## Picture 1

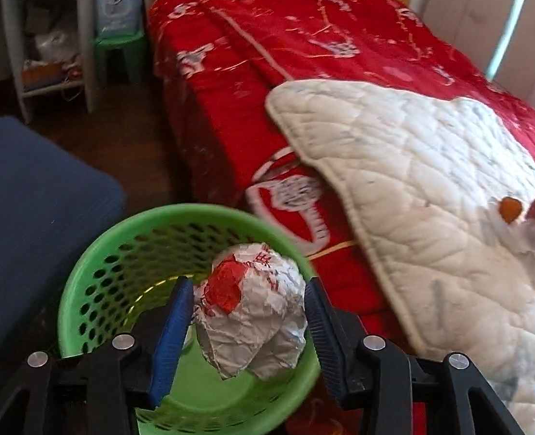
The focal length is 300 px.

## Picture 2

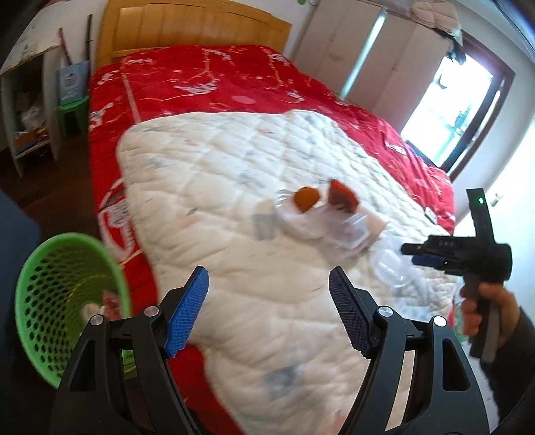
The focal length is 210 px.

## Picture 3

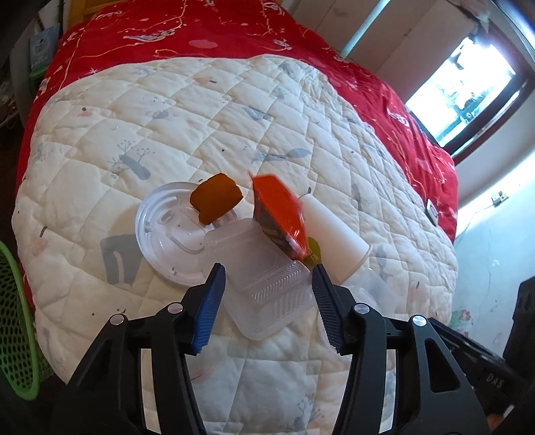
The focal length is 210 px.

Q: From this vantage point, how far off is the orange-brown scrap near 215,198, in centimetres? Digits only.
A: 17.5
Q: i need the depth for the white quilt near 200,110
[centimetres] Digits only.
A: 25.4
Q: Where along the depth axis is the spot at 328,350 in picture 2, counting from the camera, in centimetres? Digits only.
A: 18.6
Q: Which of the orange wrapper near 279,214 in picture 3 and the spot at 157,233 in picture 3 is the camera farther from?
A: spot at 157,233 in picture 3
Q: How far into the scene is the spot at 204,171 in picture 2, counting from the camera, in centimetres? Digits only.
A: 30.5
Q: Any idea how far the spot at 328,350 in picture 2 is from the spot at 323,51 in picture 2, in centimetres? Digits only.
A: 242.6
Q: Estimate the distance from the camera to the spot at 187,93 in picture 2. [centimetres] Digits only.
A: 55.0
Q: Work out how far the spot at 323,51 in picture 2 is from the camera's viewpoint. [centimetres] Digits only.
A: 161.8
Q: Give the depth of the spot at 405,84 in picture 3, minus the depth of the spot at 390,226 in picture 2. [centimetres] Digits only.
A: 74.4
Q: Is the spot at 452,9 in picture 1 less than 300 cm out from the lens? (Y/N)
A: Y
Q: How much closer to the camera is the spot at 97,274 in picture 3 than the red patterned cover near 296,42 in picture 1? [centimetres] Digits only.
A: 51.9
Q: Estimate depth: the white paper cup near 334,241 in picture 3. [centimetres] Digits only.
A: 16.9
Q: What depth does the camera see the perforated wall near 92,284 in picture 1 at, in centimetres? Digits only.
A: 28.3
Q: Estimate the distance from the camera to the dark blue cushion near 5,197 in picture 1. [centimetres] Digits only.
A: 29.9
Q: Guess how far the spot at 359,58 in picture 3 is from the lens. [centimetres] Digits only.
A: 130.1
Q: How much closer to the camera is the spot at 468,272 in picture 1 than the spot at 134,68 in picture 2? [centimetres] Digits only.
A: 44.3
